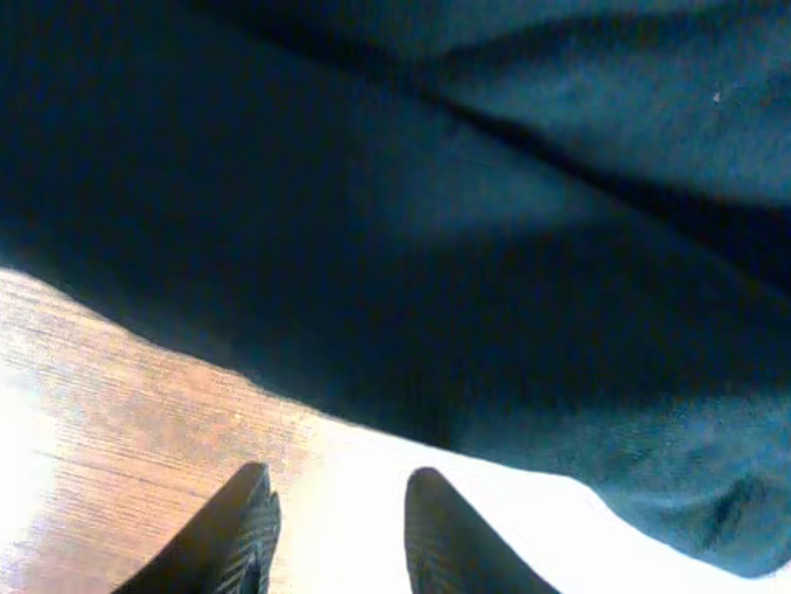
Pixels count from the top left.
Getting the fingertips onto the cloth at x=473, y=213 requires moving 27 mm to the right, 41 mm up and 33 mm forward.
